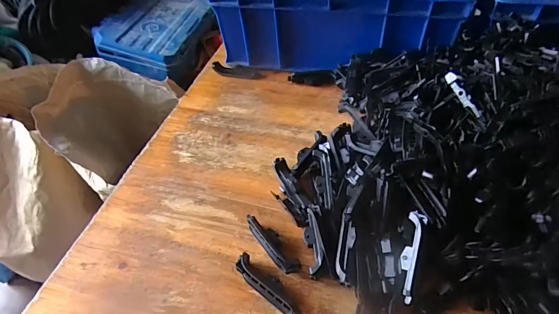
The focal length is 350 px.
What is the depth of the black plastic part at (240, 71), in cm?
54.3
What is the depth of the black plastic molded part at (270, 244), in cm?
34.5
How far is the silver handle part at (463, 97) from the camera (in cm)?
33.4
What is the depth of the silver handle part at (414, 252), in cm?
30.1
